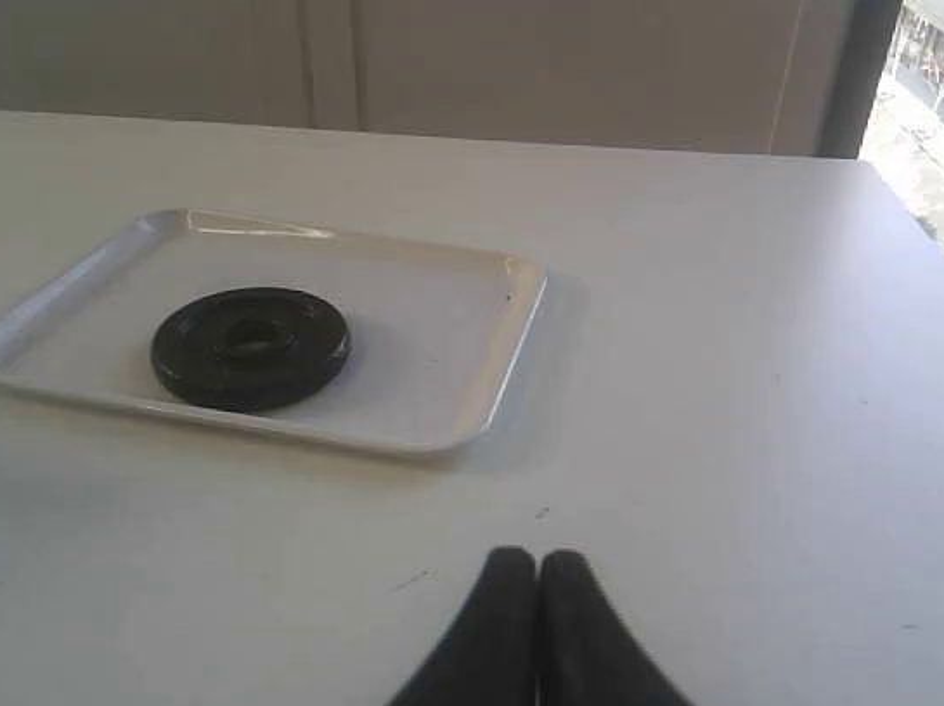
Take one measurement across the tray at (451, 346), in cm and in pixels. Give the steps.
Physical size ≈ 25.4 cm
Edge pixels: (30, 295), (514, 364)
Size in pixels = √((514 - 30)² + (364 - 295)²) = 489 px
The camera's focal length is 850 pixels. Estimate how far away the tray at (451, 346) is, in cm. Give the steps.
Distance = focal length × physical size / size in pixels = 850 × 25.4 / 489 = 44.2 cm
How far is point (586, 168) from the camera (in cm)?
64.1
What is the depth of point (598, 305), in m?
0.48
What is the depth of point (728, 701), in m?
0.28
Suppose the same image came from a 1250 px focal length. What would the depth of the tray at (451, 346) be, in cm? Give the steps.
Distance = focal length × physical size / size in pixels = 1250 × 25.4 / 489 = 64.9 cm
